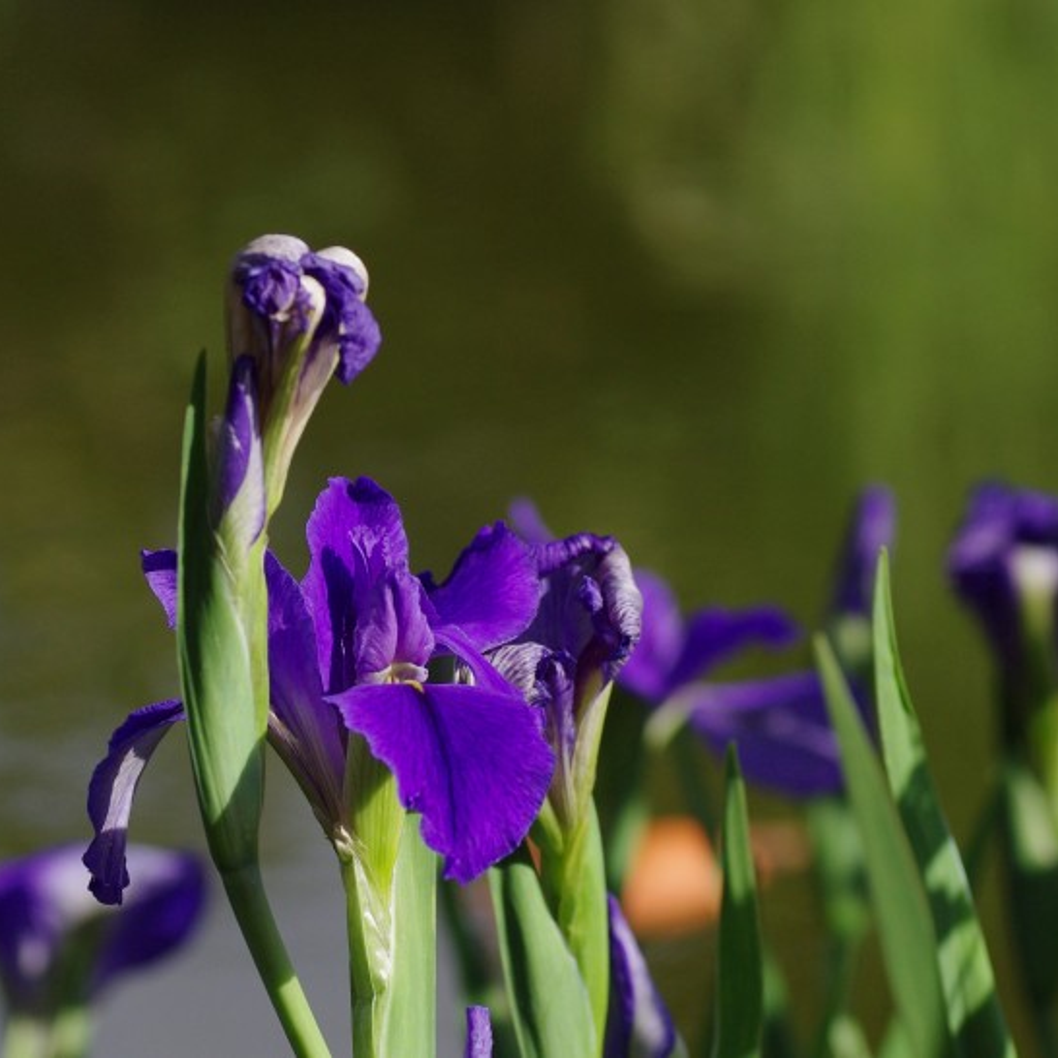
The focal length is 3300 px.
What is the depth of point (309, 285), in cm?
61.0
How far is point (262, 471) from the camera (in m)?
0.608
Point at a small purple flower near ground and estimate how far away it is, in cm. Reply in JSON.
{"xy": [78, 927], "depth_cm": 88.0}
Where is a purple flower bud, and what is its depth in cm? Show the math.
Pixel: (295, 336)
Opposite edges: (272, 510), (305, 243)
Apparent span = sqrt((305 - 272)^2 + (510 - 243)^2) = 269 px
Physical span: about 5.0 cm
Depth = focal length * physical span / apparent span = 3300 * 5.0 / 269 = 61.3 cm
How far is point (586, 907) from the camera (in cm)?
66.9
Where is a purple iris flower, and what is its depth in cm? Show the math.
Pixel: (376, 684)
Opposite edges: (97, 766), (531, 619)
Apparent span = sqrt((531 - 97)^2 + (766 - 619)^2) = 458 px
Physical span: about 8.8 cm
Depth = focal length * physical span / apparent span = 3300 * 8.8 / 458 = 63.4 cm
